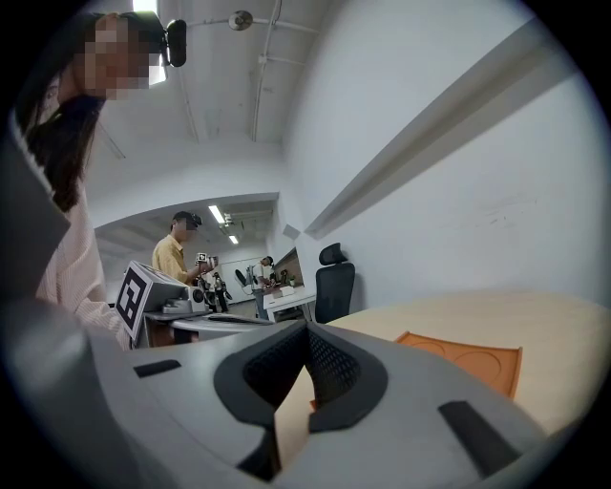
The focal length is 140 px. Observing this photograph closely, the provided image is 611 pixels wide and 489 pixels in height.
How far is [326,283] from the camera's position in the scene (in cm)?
137.9

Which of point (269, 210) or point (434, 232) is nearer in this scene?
point (434, 232)

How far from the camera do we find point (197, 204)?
1667mm

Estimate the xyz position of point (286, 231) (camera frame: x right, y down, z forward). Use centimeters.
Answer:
(-27.7, -21.4, 200.4)

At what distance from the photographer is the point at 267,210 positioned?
389.4 cm

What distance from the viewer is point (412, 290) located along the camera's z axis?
0.702m

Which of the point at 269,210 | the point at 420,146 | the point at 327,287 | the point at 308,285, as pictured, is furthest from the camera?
the point at 269,210

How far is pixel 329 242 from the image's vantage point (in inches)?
60.38

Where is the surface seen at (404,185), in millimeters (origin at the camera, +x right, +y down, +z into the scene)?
(525, -329, 654)

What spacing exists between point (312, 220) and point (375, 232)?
71.7 centimetres

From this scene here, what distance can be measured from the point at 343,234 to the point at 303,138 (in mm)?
1139

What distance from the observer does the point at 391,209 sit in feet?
2.512

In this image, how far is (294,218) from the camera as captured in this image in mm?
1854

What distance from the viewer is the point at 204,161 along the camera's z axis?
1683 mm

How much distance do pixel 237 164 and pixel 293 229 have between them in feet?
4.245

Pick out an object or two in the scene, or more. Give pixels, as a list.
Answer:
- box lid (468, 358)

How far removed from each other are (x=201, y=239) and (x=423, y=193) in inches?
243.97

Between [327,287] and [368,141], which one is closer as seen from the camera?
[368,141]
